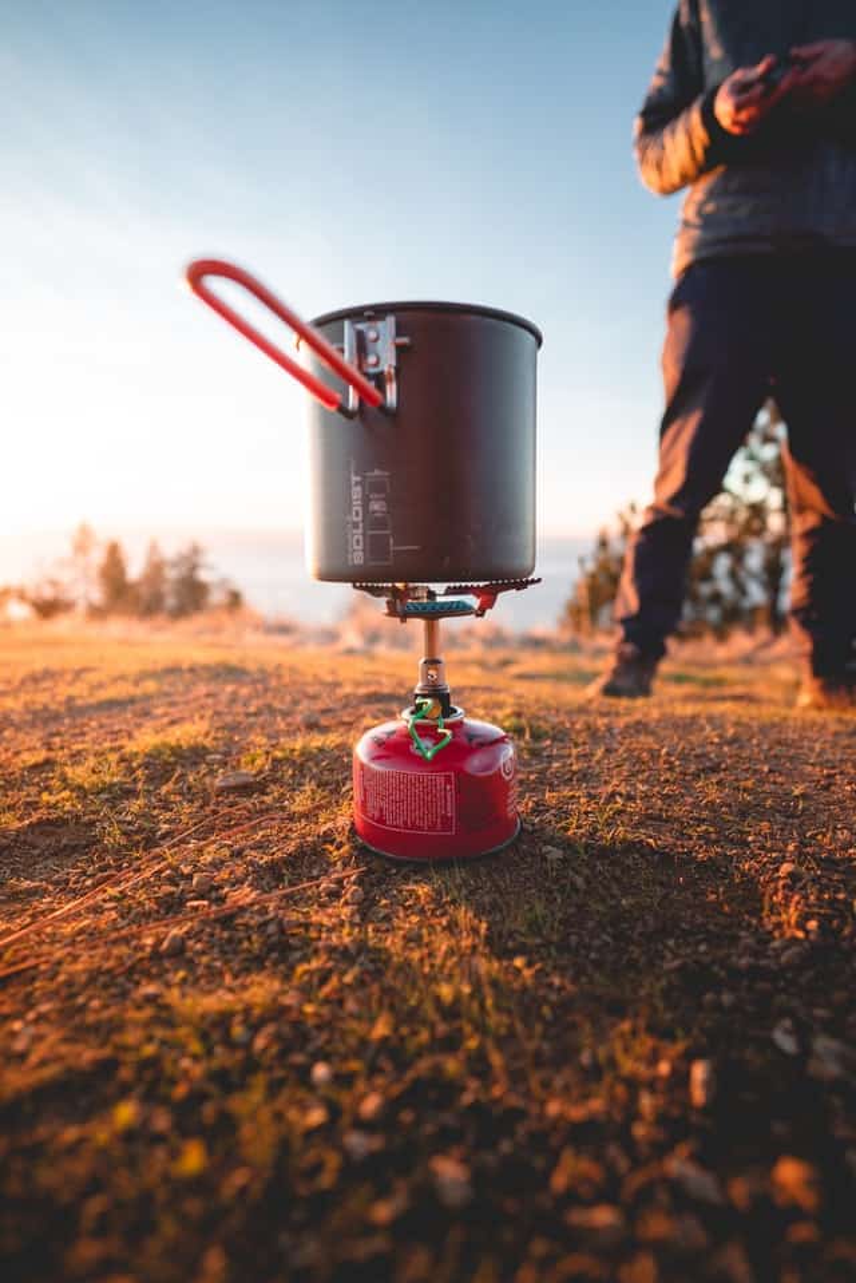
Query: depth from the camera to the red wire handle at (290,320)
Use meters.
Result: 0.374 meters
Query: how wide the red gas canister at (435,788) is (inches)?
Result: 3.6 inches
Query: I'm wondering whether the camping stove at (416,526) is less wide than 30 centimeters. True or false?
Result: true
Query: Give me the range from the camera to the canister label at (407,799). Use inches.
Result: 17.1 inches
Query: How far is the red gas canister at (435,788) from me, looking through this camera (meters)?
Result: 0.430 meters
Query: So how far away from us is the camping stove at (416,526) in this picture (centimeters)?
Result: 43.4 centimeters
